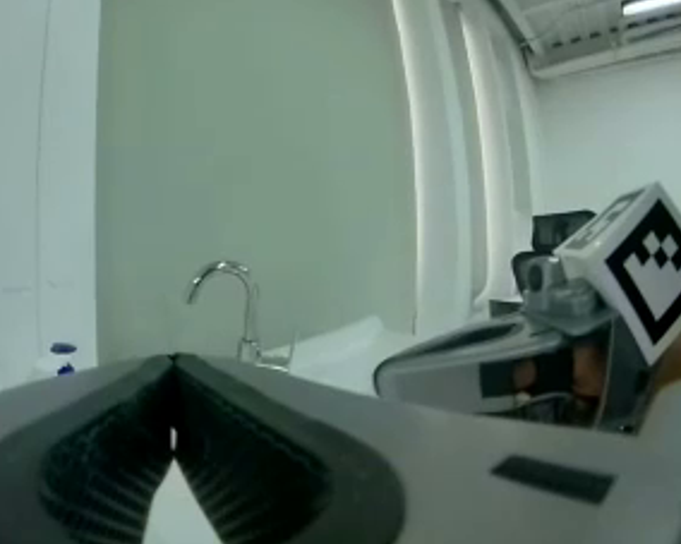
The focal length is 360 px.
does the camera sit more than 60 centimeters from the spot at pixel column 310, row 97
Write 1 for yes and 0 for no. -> 1
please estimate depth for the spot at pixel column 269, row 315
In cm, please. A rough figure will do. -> 107 centimeters
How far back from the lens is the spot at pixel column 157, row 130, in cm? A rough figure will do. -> 71 centimeters
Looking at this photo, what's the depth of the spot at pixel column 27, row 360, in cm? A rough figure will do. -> 41 centimeters
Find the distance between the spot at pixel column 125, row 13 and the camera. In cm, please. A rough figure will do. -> 59 centimeters
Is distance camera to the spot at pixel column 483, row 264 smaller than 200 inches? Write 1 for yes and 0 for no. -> 1
